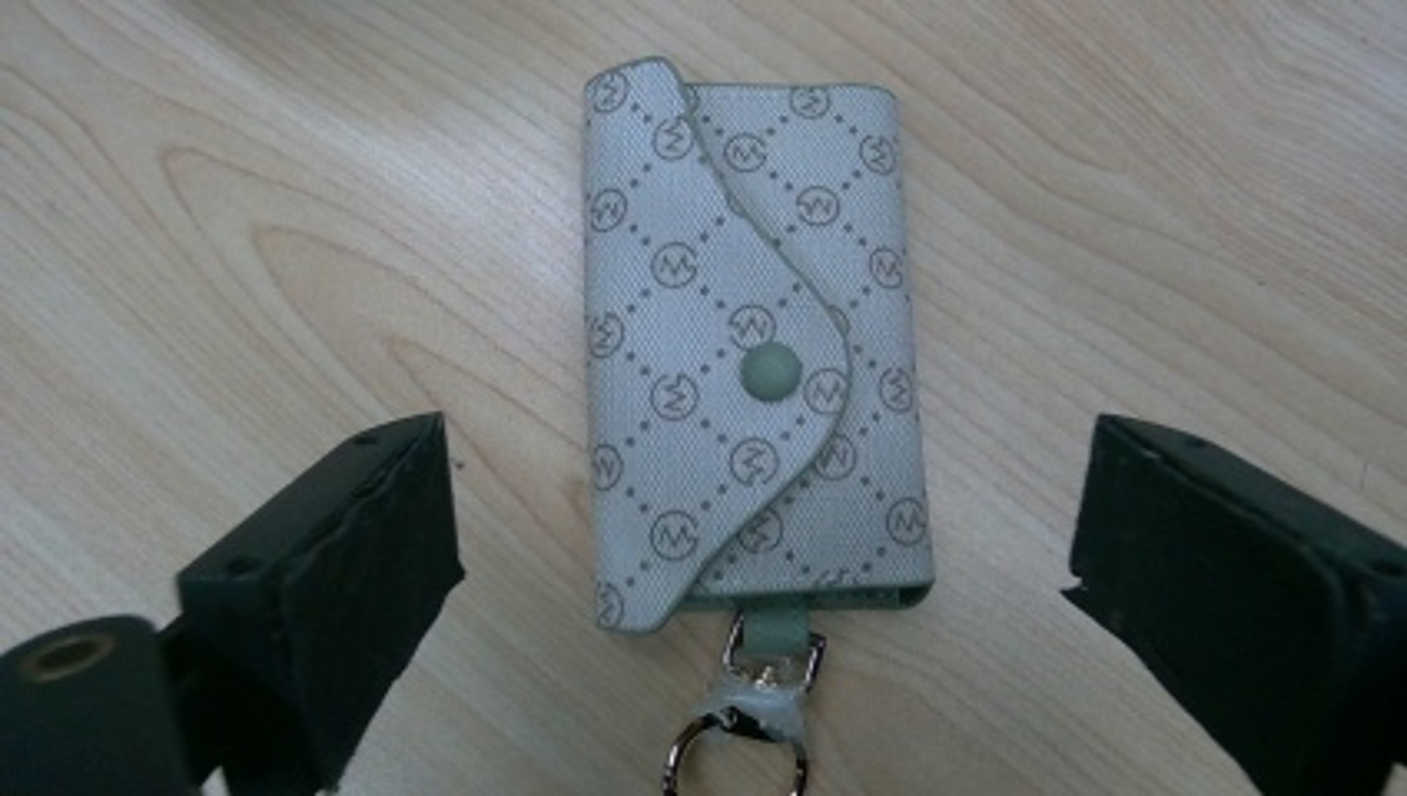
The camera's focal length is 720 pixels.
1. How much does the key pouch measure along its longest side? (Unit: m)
0.100
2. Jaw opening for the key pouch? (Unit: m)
0.061
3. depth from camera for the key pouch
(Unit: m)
0.127
